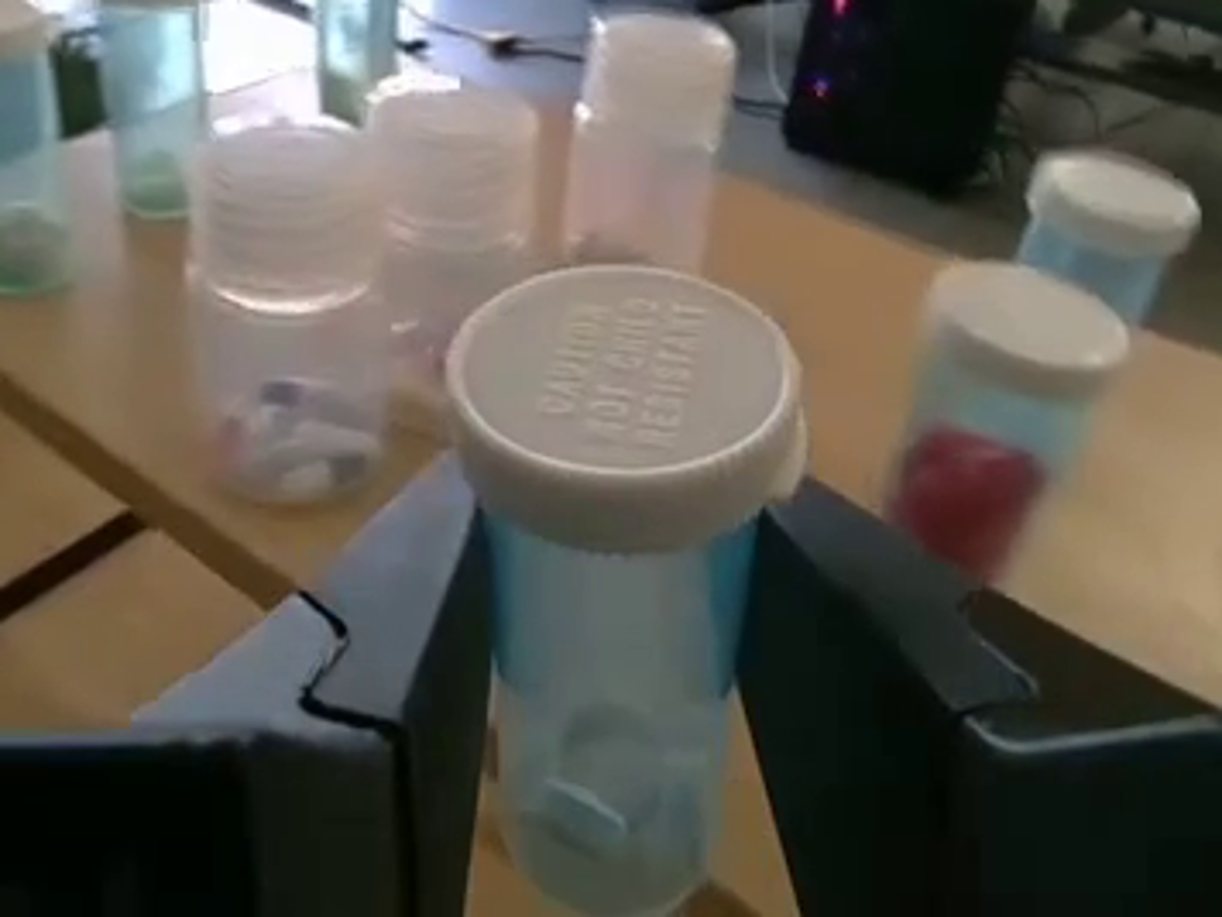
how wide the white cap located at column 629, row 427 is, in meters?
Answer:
Probably around 0.026 meters.
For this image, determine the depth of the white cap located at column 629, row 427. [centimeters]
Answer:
Approximately 8.2 centimeters.
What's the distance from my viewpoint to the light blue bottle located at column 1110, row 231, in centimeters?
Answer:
Depth: 18.4 centimeters.
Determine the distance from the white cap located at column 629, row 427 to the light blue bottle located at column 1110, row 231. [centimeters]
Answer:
About 13.9 centimeters.
